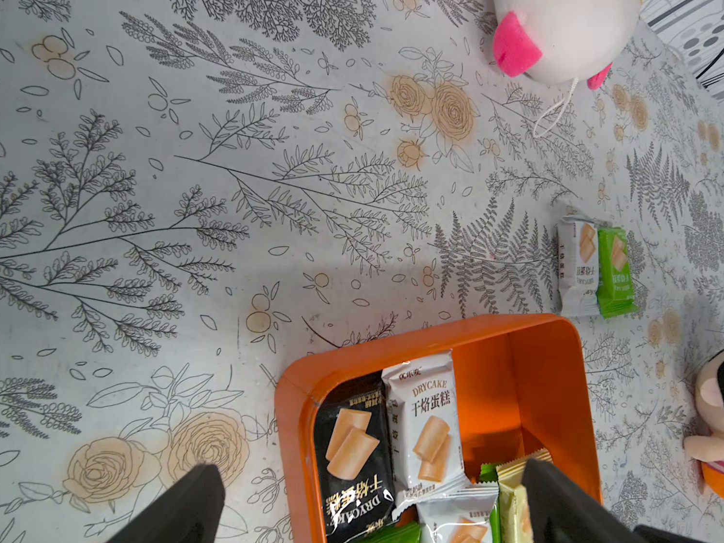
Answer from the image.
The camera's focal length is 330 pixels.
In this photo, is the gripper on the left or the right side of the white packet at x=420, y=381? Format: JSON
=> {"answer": "left"}
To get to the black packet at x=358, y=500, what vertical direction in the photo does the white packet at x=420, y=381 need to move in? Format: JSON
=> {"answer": "down"}
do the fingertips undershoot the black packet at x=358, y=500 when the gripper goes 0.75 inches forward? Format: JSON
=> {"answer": true}
